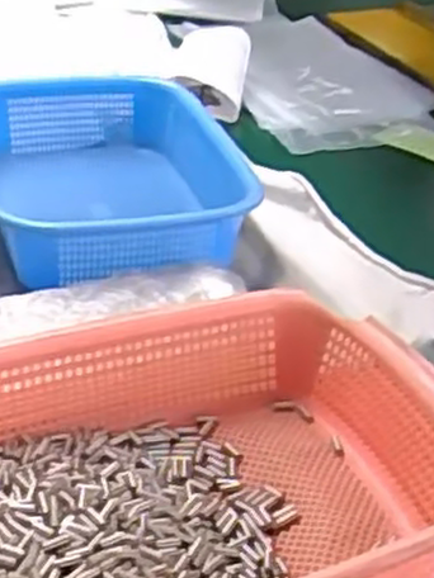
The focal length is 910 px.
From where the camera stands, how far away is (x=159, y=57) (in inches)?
47.06

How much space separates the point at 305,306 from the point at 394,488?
0.12m

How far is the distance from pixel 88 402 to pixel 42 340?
4.8 cm

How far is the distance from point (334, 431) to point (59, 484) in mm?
173

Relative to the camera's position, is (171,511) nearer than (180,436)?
Yes

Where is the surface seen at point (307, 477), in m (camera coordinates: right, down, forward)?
(0.052, 0.109, 0.519)

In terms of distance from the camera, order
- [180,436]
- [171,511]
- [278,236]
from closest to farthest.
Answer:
[171,511]
[180,436]
[278,236]

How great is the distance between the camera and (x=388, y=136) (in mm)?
963

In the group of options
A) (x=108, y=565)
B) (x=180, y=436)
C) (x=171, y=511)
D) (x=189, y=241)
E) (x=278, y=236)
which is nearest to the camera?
(x=108, y=565)

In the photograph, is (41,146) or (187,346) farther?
(41,146)

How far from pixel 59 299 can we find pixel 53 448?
0.403 feet

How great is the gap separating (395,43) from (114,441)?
0.87m

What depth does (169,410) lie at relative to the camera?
55.8 cm

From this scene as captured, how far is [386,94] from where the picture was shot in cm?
107.2

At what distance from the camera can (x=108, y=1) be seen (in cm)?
130.8

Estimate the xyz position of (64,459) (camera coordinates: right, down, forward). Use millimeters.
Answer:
(-85, 95, 504)

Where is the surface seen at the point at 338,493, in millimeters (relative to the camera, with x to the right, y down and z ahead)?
(69, 116, 509)

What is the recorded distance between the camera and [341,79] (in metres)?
1.10

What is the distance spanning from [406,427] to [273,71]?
27.36 inches

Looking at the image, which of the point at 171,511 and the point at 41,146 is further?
the point at 41,146

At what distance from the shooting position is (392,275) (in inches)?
28.25

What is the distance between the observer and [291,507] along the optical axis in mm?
499

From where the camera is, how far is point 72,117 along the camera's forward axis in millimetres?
860
